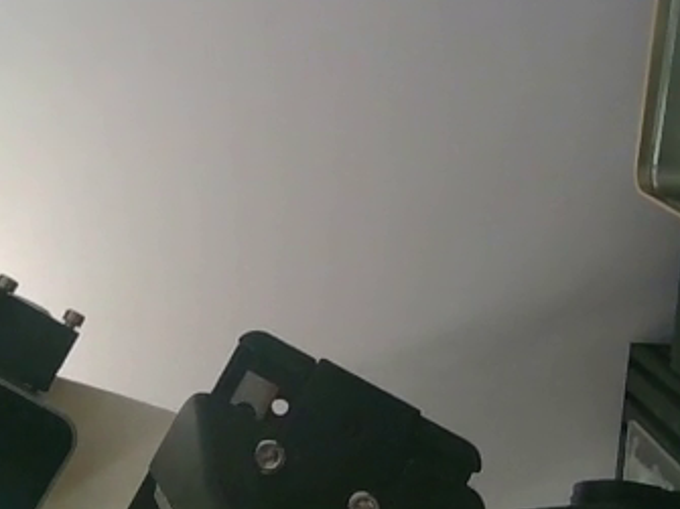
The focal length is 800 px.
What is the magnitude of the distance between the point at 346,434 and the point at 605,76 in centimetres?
54.6

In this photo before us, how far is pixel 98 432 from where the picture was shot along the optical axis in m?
0.20

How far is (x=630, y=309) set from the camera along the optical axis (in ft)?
2.27

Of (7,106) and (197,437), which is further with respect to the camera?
(7,106)

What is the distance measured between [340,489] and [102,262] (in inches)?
22.38

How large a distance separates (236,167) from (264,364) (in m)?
0.50

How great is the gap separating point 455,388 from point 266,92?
304mm

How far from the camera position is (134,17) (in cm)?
65.6

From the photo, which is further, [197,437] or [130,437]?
[130,437]

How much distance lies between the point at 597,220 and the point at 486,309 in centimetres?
11.6

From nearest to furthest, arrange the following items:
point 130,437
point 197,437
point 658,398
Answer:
1. point 197,437
2. point 130,437
3. point 658,398

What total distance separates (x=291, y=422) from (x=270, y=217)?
0.50 metres

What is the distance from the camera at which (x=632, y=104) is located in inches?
26.08

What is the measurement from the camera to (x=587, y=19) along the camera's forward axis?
2.141 feet

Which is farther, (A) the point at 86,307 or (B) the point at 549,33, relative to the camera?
(A) the point at 86,307

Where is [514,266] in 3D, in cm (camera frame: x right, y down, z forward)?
(14.6, 1.1, 68.8)

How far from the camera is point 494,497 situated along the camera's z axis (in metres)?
0.72

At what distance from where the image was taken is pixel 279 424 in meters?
0.19

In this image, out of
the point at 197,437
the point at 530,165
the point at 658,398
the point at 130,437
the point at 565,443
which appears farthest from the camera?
the point at 565,443

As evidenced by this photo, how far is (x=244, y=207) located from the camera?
2.239ft

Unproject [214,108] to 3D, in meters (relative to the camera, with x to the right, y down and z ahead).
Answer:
(-0.107, -0.122, 0.668)

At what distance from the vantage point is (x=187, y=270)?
693 millimetres

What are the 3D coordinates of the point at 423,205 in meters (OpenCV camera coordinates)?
(0.068, -0.040, 0.680)
